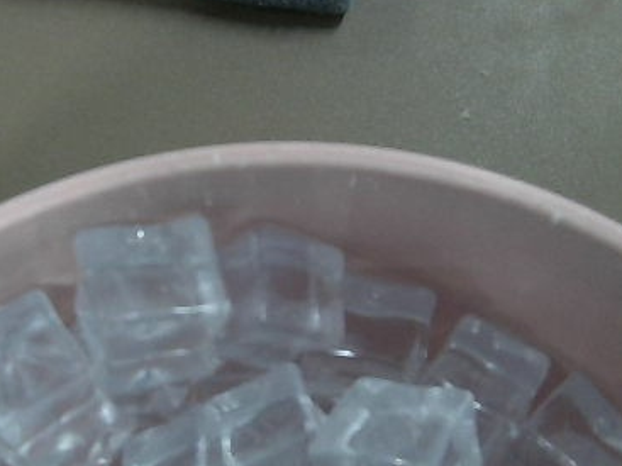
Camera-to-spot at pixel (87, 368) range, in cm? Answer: 15.2 cm
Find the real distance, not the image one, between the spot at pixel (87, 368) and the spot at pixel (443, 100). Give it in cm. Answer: 12.5 cm
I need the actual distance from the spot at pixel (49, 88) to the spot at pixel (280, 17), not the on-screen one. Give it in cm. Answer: 6.8 cm
